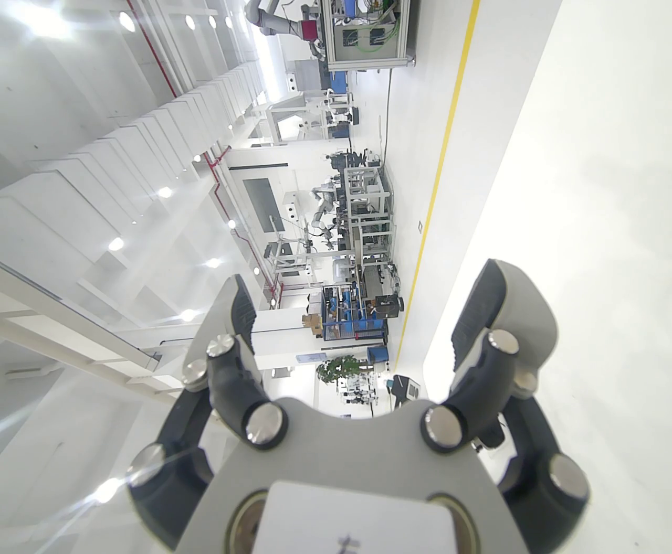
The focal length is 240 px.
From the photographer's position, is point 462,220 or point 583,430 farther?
point 462,220

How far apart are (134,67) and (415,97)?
2.533 meters

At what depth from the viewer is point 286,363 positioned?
5.675m

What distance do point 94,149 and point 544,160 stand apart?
2361 mm

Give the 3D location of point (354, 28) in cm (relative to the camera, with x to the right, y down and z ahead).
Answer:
(-1.5, -203.3, 205.4)

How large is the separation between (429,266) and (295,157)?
15.787 ft

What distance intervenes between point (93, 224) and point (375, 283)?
392.9 centimetres

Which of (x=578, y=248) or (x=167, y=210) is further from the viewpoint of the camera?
(x=167, y=210)

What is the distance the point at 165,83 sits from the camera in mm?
2240

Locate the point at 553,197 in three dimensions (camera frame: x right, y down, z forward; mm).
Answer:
(214, -67, 254)

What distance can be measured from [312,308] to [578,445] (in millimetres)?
5604

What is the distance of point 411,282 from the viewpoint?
132.18 inches

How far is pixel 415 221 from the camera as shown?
9.604ft

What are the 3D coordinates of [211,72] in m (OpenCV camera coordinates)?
(-1.683, -2.179, 2.721)

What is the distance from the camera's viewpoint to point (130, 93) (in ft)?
6.460

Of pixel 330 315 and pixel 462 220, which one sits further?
pixel 330 315

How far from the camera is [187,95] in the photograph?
2278mm

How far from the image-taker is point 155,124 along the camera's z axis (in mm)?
1930

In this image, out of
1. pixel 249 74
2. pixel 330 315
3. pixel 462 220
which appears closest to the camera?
pixel 462 220

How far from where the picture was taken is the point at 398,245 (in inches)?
155.69

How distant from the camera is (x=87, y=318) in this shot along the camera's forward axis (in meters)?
2.654

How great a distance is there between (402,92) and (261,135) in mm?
4249

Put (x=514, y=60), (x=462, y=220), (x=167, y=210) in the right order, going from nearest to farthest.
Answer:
(x=514, y=60) → (x=462, y=220) → (x=167, y=210)
